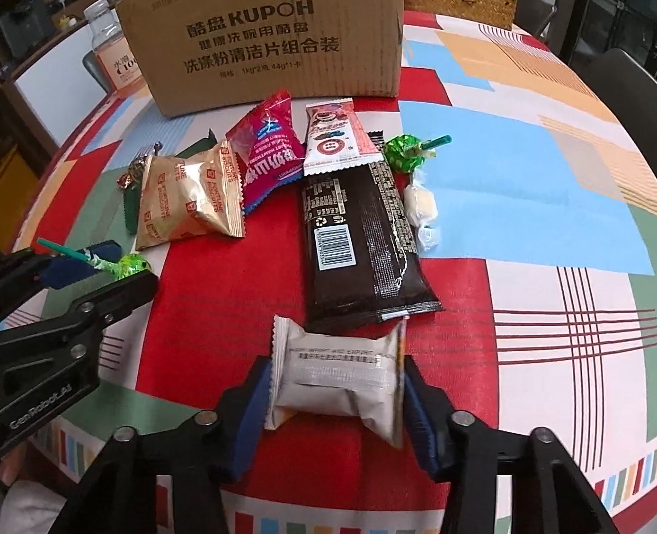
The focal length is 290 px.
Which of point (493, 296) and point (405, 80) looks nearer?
point (493, 296)

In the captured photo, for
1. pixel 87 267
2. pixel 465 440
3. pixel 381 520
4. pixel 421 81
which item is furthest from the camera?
pixel 421 81

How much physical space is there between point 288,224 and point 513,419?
0.158 metres

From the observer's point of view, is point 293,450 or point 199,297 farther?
point 199,297

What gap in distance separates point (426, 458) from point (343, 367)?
0.045 m

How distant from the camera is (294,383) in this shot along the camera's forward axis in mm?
102

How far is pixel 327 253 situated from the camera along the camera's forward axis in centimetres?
13.6

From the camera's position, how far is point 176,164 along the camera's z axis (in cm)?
14.6

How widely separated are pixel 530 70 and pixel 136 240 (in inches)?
19.67

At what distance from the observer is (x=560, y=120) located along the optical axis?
20.8 centimetres

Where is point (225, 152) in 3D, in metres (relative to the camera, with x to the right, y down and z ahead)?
(-0.065, -0.073, 0.167)

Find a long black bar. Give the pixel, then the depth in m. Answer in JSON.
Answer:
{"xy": [360, 232], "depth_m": 0.140}

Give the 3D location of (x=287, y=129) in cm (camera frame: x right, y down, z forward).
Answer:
(-2.5, -8.3, 16.1)

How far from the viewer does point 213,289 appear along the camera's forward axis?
152 mm

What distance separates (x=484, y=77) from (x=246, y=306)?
33.7cm

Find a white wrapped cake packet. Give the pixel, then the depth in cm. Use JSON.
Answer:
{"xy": [337, 377], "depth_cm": 9.9}

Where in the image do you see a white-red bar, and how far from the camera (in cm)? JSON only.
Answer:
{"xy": [334, 135], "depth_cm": 15.4}

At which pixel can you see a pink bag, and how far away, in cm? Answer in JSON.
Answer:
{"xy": [270, 152], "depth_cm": 15.3}

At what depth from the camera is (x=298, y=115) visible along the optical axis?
219 mm

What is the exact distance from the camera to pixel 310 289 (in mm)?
135

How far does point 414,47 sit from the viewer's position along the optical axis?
0.286 metres
